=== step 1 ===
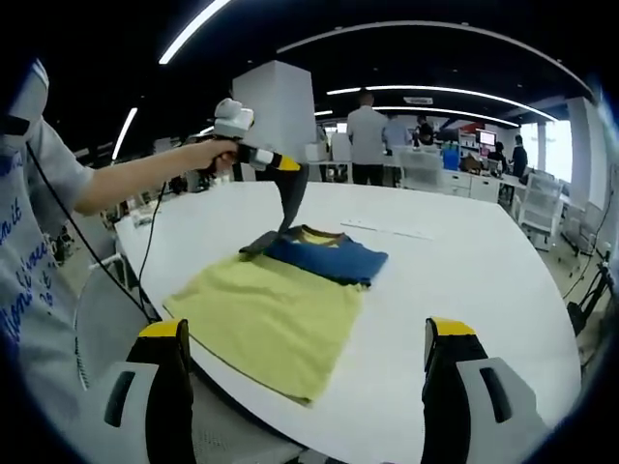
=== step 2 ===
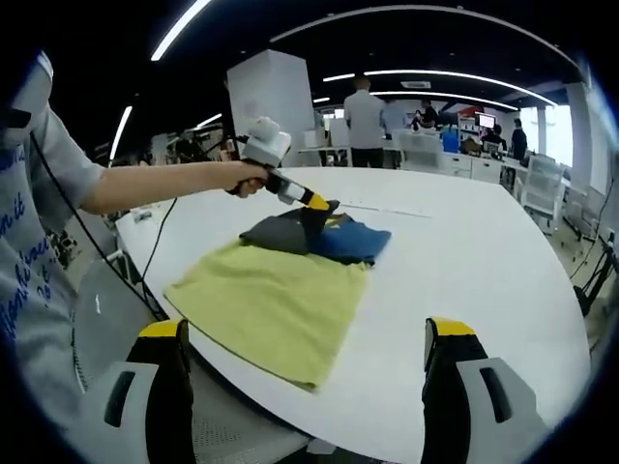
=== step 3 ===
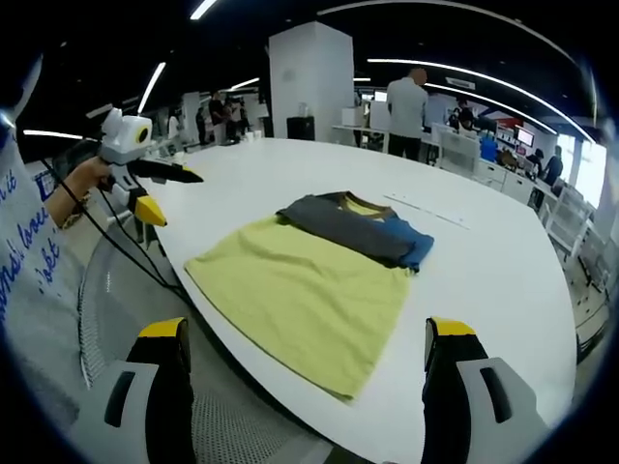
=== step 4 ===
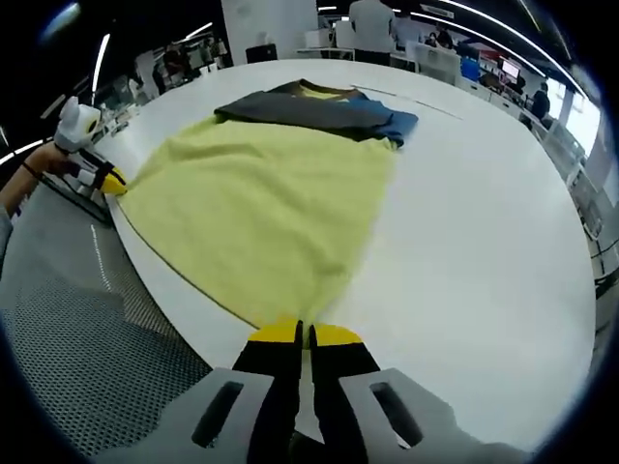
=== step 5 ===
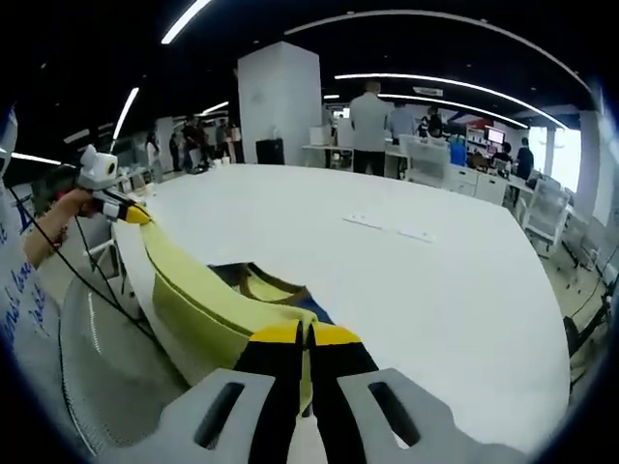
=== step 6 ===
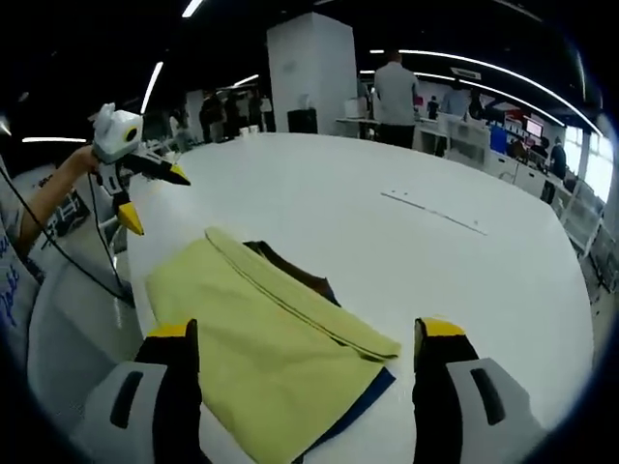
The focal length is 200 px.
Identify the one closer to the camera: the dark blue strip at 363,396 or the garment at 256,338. The dark blue strip.
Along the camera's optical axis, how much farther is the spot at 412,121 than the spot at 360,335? 136.3cm.
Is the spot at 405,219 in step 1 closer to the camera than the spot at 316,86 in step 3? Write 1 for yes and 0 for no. 1
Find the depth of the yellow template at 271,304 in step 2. 31.3cm.
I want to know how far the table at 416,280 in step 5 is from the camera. 36.5cm.
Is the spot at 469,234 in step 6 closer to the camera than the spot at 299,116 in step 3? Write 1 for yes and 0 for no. 1
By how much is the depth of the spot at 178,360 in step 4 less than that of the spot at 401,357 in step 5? 12.2cm.
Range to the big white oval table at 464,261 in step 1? 39.2cm.
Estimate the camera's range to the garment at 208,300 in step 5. 15.6cm.
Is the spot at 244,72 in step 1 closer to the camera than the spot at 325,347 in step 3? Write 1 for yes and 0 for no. 0
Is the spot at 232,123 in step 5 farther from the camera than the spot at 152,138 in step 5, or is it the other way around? The spot at 152,138 in step 5.
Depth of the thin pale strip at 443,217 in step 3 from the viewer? 48.4cm.
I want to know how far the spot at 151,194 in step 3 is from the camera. 73.9cm.
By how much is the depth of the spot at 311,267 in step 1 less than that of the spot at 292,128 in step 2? 254.6cm.
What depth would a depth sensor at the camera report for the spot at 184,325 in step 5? 27.9cm.
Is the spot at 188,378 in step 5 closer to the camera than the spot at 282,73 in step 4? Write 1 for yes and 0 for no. 1
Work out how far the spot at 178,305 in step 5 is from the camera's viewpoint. 30.2cm.
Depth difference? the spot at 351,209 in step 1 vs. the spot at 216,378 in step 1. 59.3cm.
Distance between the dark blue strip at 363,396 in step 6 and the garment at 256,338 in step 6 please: 12.9cm.
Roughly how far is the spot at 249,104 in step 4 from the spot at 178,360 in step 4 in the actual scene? 40.5cm.
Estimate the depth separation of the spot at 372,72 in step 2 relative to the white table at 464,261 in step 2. 324.3cm.
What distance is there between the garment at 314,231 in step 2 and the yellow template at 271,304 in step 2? 15.8cm.
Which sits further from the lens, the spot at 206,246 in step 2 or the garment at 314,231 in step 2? The spot at 206,246 in step 2.
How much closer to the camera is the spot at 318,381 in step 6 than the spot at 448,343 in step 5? 7.0cm.
